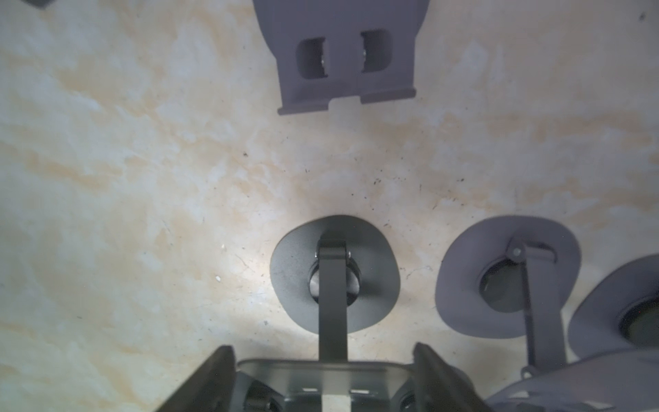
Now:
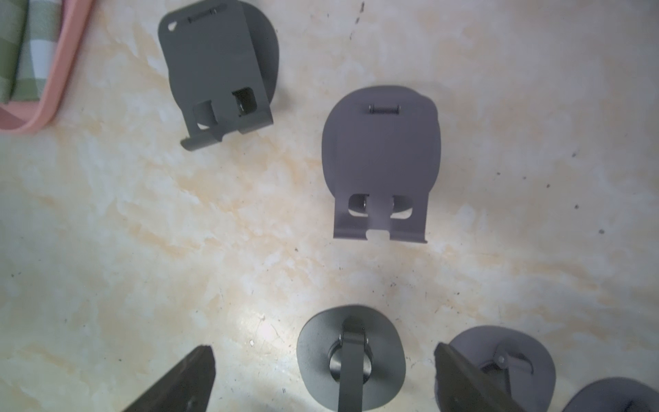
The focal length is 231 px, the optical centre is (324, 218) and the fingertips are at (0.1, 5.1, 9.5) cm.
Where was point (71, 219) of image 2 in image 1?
out of view
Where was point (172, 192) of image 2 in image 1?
[59, 99]
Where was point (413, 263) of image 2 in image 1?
[401, 147]
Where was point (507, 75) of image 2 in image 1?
out of view
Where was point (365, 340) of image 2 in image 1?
[347, 254]
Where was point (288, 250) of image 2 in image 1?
[235, 157]
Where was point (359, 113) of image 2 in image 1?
out of view
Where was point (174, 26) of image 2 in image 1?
out of view
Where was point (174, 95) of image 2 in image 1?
out of view
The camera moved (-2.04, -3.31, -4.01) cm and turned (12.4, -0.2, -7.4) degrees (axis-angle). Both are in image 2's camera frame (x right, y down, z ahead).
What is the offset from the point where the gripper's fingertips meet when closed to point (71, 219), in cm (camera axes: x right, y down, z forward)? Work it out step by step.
In image 1: out of view, so can't triangulate
Depth by eye ≈ 19.6 cm
Right of the camera ≈ -21.6 cm
Down from the camera ≈ 0.0 cm
Offset = (right, down, depth) - fingertips = (-21.6, 0.0, 19.6) - (0.1, 5.1, 9.5) = (-21.7, -5.1, 10.1) cm
Is that point where the fingertips would close? no
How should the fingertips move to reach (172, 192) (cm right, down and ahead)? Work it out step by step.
In image 1: (59, 99)
Lens distortion: small
With the camera's turn undone = (59, 99) rotated by (-12.4, 0.2, 7.4) degrees = (98, 128)
Parallax in x = 98 - 172 = -74 px
Pixels from centre = 98 - 324 = -226 px
Depth = (focal length * move right - pixels from centre * move ahead) / parallax = (231 * (-2.04) - (-226) * (-4.01)) / (-74) = (-471.24 - 906.26) / (-74) = -1377.5 / (-74) = 18.6 cm
Right of the camera = (x - centre x) * depth / focal length = (172 - 324) * 18.6 / 231 = -12.2 cm
Down from the camera = (y - centre y) * depth / focal length = (192 - 218) * 18.6 / 231 = -2.1 cm
Offset = (right, down, depth) - fingertips = (-12.2, -2.1, 18.6) - (0.1, 5.1, 9.5) = (-12.3, -7.2, 9.1) cm
Is that point where the fingertips would close? no
